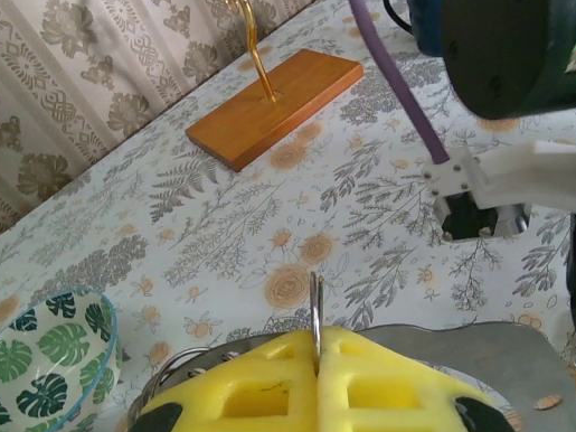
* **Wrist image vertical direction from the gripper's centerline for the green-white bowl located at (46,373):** down
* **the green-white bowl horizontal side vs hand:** left
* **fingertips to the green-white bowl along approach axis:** 180 mm
